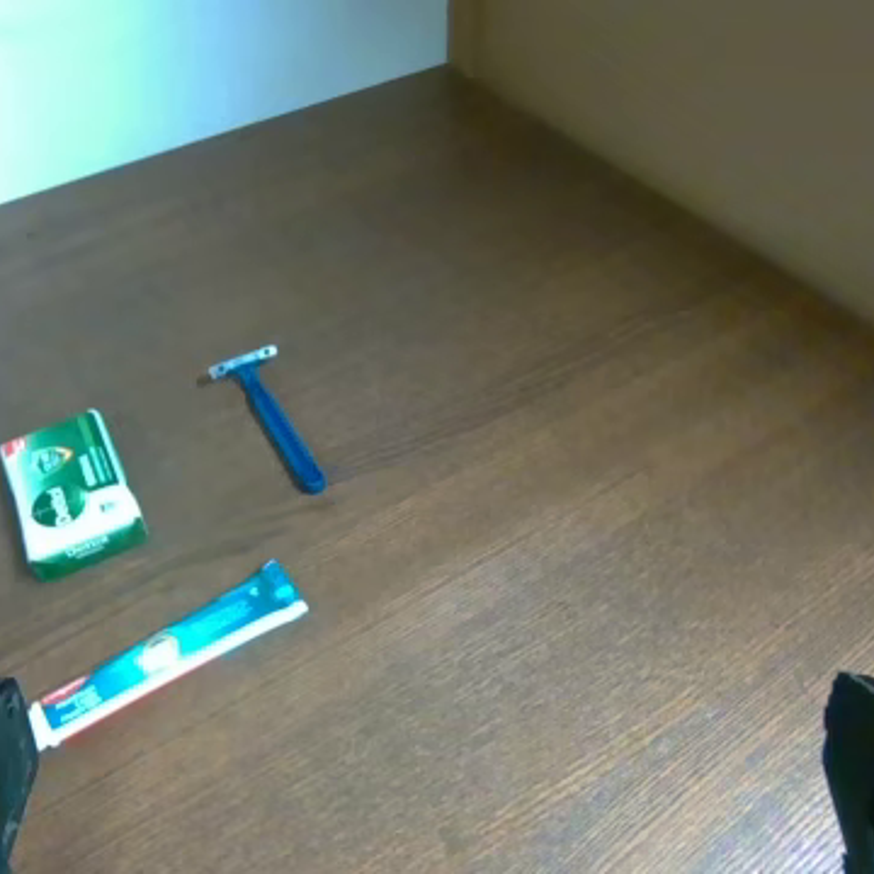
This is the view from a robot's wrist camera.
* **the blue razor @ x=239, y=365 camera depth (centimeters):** 50.1
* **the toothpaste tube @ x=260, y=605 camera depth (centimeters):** 38.4
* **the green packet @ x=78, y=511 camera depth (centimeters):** 40.2
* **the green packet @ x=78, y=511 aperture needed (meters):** 0.055
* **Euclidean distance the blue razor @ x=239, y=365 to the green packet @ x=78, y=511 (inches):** 5.6
